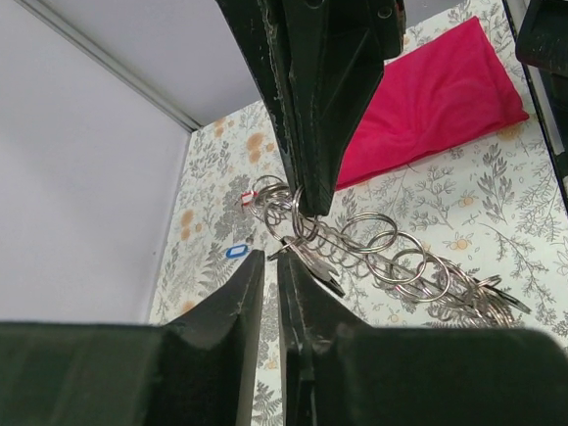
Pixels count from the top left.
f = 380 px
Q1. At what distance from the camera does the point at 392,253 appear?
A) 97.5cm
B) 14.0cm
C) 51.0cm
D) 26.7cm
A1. C

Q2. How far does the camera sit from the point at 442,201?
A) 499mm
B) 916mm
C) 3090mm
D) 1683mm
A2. A

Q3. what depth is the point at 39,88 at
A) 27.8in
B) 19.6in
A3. A

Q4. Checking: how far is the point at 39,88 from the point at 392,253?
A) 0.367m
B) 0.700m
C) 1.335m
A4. B

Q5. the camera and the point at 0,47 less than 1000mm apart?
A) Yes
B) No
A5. A

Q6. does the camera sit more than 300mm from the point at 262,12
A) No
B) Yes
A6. A

